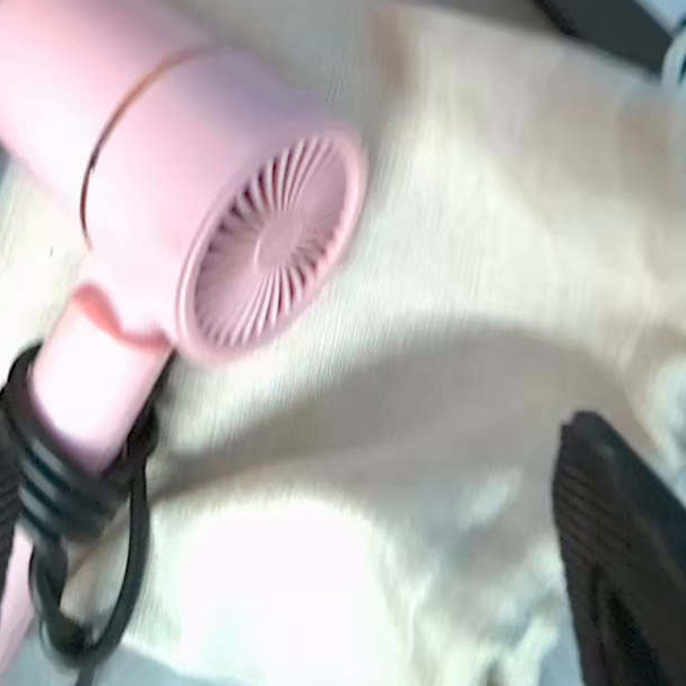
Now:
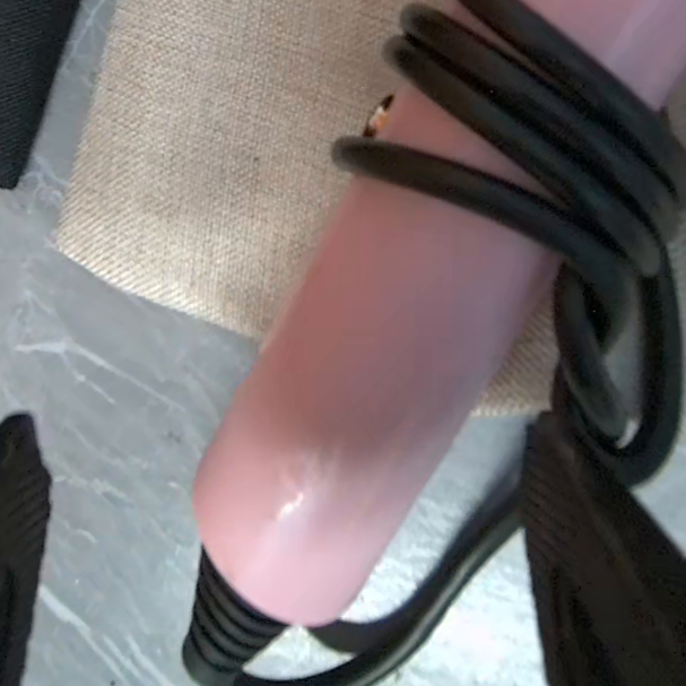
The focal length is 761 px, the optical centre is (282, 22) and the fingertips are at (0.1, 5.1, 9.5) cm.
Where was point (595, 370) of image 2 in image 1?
[51, 601]
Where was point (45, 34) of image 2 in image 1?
out of view
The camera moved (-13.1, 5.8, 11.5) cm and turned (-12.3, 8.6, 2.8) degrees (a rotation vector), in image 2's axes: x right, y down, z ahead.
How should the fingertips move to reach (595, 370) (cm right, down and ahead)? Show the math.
Same point in image 1: (51, 601)
Lens distortion: small
Corrected for the turn = (51, 601) rotated by (12.3, -8.6, -2.8) degrees = (-18, 410)
Disparity in x = -18 - 595 = -613 px
Pixels from centre = -18 - 282 = -300 px
Depth = (focal length * move right - pixels from centre * move ahead) / disparity = (761 * (-13.1) - (-300) * 11.5) / (-613) = (-9969.1 - (-3450)) / (-613) = -6519.1 / (-613) = 10.6 cm
Right of the camera ≈ 4.4 cm
Down from the camera ≈ 4.5 cm
Offset = (right, down, depth) - fingertips = (4.4, 4.5, 10.6) - (0.1, 5.1, 9.5) = (4.3, -0.6, 1.1) cm
Is that point where the fingertips would close? maybe
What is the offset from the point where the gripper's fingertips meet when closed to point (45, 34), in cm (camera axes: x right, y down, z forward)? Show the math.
Same point in image 1: out of view, so can't triangulate
Estimated depth ≈ 17.4 cm
Right of the camera = (x - centre x) * depth / focal length = (45 - 282) * 17.4 / 761 = -5.4 cm
Down from the camera = (y - centre y) * depth / focal length = (34 - 22) * 17.4 / 761 = 0.3 cm
Offset = (right, down, depth) - fingertips = (-5.4, 0.3, 17.4) - (0.1, 5.1, 9.5) = (-5.5, -4.8, 7.9) cm
Is that point where the fingertips would close? no
